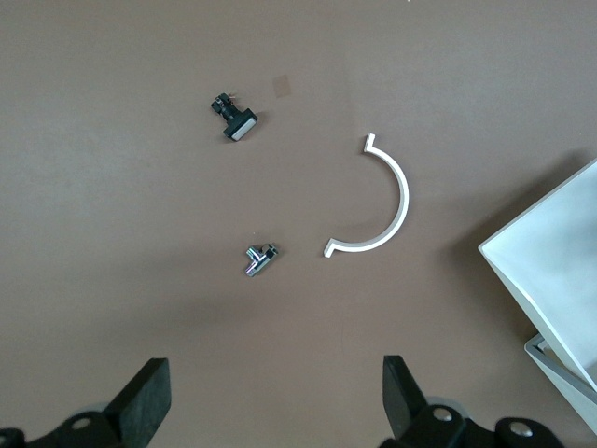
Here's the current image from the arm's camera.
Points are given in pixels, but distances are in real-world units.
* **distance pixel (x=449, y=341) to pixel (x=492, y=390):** 12.0cm.
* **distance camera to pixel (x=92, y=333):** 59.7cm.
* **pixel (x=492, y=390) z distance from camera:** 60.4cm.
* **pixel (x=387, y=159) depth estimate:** 53.0cm.
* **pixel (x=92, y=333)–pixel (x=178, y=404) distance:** 18.8cm.
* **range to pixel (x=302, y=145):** 54.2cm.
